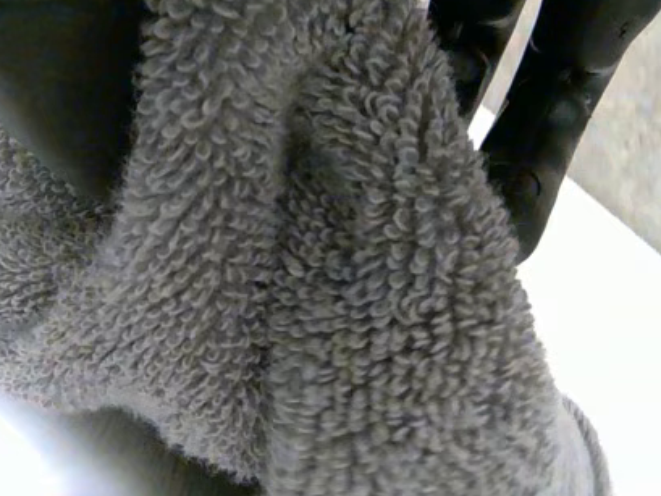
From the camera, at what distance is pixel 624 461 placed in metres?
0.357

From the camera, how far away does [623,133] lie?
59.4 cm

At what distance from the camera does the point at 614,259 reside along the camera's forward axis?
0.537 m

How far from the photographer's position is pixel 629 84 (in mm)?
584

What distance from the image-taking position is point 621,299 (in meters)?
0.487

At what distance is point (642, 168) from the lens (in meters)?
0.590

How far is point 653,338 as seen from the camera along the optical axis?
0.468m
